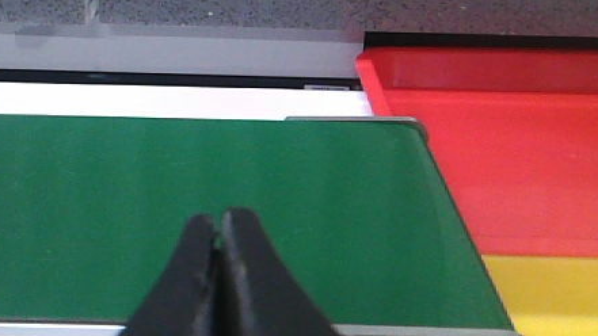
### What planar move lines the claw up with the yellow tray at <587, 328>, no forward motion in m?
0.176 right, then 0.157 down

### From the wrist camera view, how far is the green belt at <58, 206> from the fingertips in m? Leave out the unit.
0.206

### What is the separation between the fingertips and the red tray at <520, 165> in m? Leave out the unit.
0.400

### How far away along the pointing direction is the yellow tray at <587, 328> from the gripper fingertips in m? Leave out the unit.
0.169

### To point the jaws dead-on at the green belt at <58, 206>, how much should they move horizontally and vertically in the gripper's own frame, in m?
0.077 left, then 0.091 down

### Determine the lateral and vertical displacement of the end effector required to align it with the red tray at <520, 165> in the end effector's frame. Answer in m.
0.202 right, then 0.144 down

